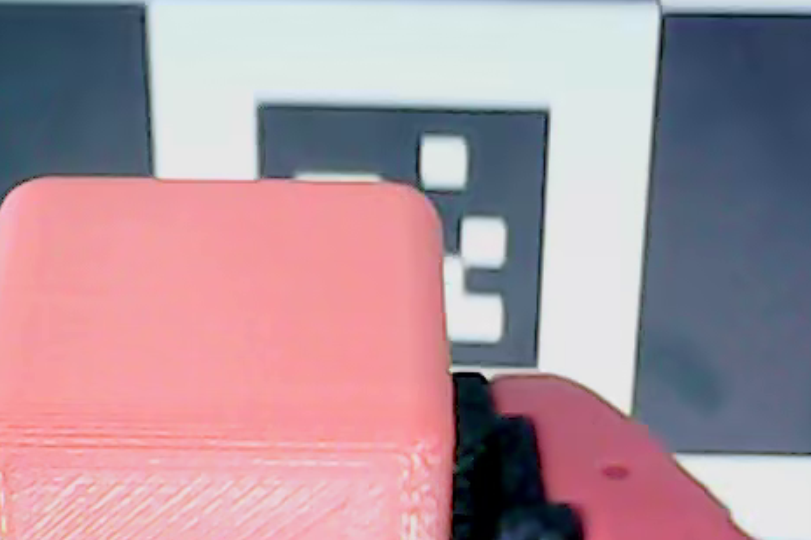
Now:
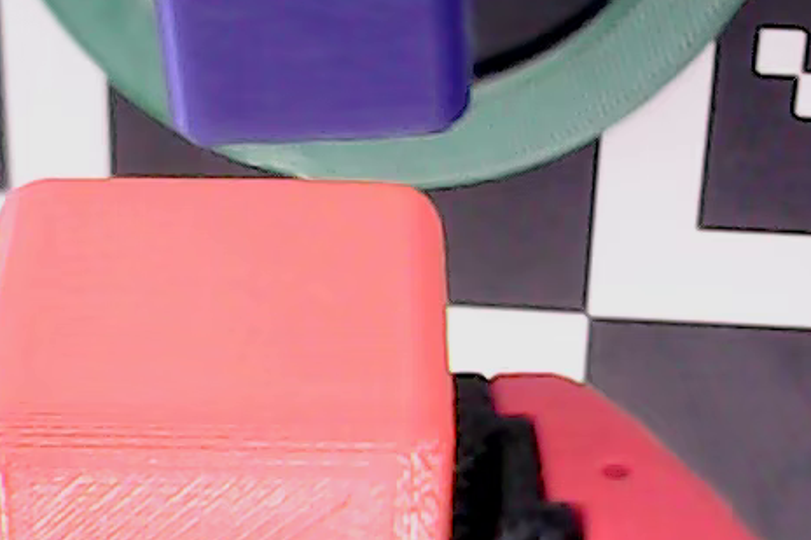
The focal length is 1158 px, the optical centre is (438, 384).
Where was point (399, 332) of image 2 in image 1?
moved
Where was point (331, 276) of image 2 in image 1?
moved
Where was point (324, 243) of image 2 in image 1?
moved
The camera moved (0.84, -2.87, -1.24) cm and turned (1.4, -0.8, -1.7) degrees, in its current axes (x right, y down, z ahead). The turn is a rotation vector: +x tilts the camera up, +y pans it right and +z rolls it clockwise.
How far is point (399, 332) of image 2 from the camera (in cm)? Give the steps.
In image 1: it moved, so can't triangulate
Depth by eye ≈ 11.0 cm
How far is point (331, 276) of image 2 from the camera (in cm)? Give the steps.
In image 1: it moved, so can't triangulate
Depth by eye ≈ 11.4 cm
